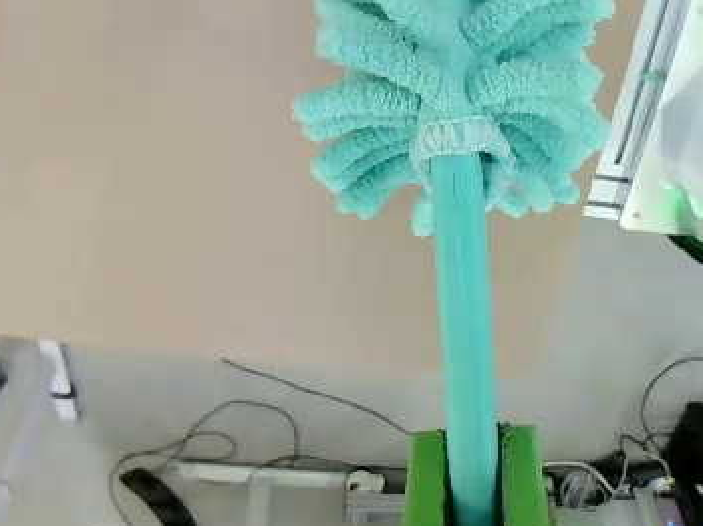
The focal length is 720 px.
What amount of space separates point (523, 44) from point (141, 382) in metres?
1.824

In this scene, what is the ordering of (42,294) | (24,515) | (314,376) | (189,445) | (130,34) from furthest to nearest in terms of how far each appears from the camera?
(24,515), (189,445), (314,376), (42,294), (130,34)

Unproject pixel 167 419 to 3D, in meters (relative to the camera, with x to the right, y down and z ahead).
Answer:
(-0.507, 0.424, 1.901)

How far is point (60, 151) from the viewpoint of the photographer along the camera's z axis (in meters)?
0.474

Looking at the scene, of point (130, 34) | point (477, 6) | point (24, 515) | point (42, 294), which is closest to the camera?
point (477, 6)

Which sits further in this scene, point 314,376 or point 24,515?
point 24,515

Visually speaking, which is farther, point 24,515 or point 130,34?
point 24,515

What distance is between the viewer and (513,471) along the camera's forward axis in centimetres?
12.4

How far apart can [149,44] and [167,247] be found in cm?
15.3

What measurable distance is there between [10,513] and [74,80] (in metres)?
2.279

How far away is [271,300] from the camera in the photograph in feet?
1.788

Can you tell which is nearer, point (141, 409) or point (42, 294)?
point (42, 294)

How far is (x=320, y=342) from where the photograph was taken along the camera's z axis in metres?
0.569

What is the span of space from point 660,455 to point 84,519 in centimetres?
185.2

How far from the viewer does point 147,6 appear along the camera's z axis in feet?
1.361

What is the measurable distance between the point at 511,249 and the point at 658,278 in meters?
1.191

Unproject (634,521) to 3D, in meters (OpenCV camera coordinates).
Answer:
(0.784, 0.732, 1.831)

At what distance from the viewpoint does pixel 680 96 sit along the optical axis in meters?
0.568

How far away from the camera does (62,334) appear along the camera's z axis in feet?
1.868

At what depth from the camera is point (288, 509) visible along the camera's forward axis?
2028 millimetres

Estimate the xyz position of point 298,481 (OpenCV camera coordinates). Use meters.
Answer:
(-0.156, 0.616, 1.977)

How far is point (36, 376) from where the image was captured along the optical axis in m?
1.815

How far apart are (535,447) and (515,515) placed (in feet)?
0.068
